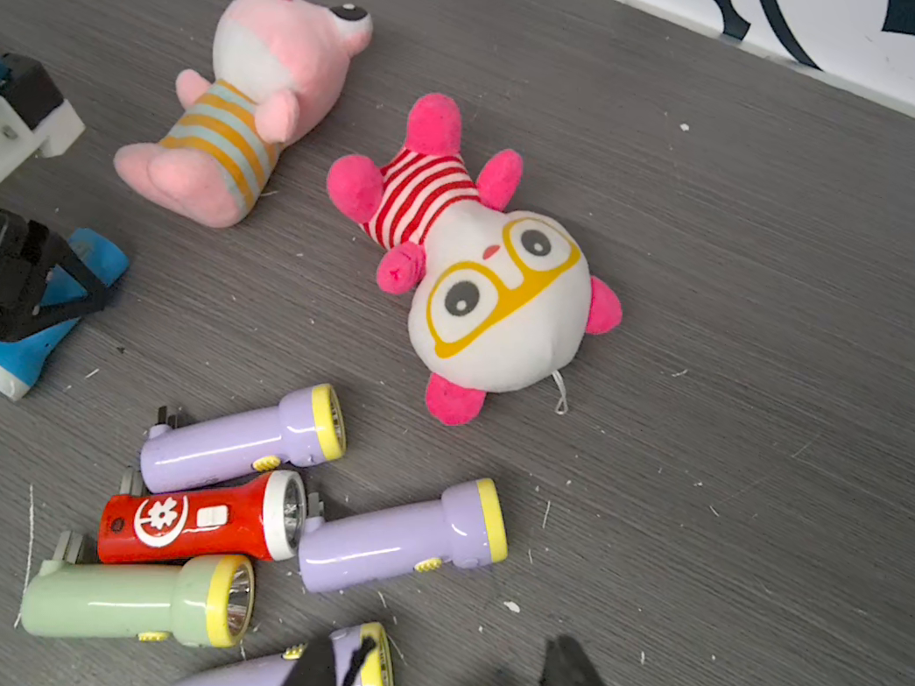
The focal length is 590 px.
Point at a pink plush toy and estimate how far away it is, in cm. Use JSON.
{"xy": [285, 43], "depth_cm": 40.8}
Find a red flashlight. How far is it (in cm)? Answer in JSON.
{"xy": [249, 517], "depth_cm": 33.6}
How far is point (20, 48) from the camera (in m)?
0.531
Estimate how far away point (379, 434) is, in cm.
39.9
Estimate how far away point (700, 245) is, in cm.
45.4
